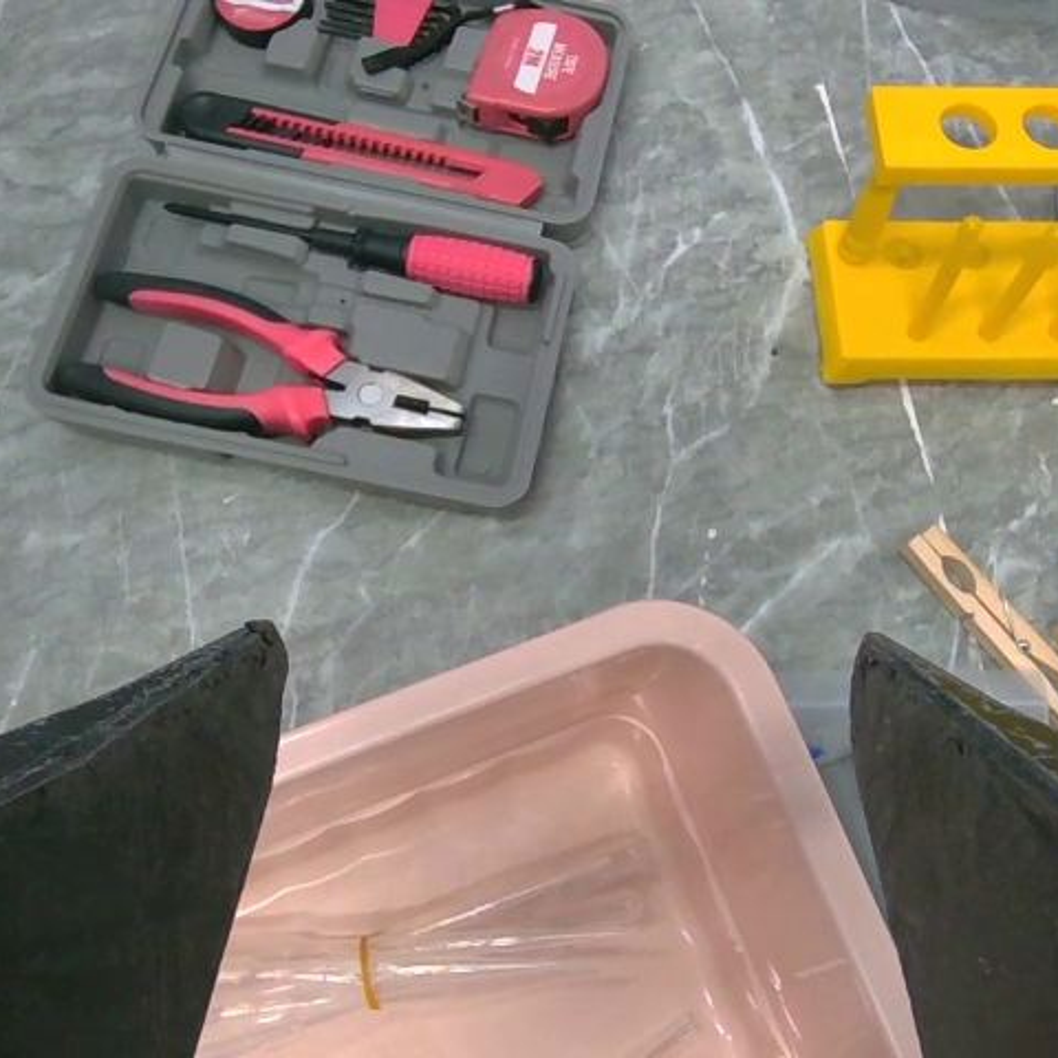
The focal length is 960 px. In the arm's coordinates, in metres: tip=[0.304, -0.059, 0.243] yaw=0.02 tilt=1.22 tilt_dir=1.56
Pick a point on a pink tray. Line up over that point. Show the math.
Pink tray: pixel (605, 737)
Where the gripper would land: (539, 773)
Error right in the image ≈ 0.023 m
Error up in the image ≈ 0.013 m
Image right, in the arm's axes = (cos(yaw), sin(yaw)) = (cos(0.02), sin(0.02)) = (1.000, 0.020)
Image up, in the arm's axes = (-sin(yaw), cos(yaw)) = (-0.020, 1.000)
Move = error right · image right + error up · image up = 0.023 · (1.000, 0.020) + 0.013 · (-0.020, 1.000) = (0.023, 0.013) m
Target = tip + move = (0.304, -0.059) + (0.023, 0.013) = (0.327, -0.046) m
Length of the move = √(0.023² + 0.013²) = 0.026 m
Lined up before the move (within 0.02 m)? 0.026 ≥ 0.02, so no
